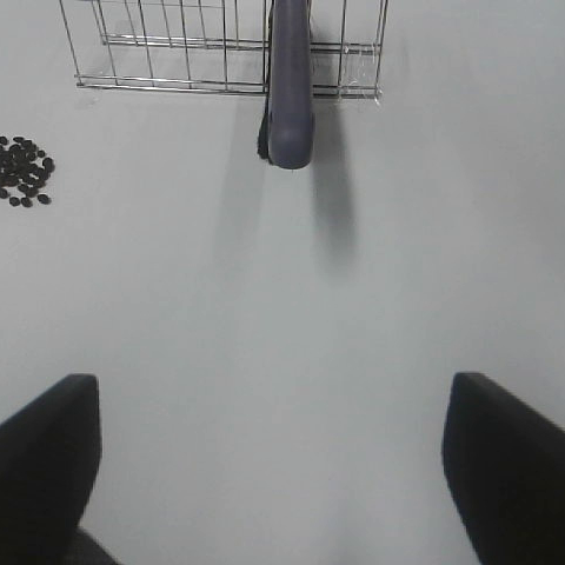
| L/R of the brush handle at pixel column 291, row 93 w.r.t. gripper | right |
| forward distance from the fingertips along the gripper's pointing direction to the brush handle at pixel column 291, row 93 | 26 centimeters |
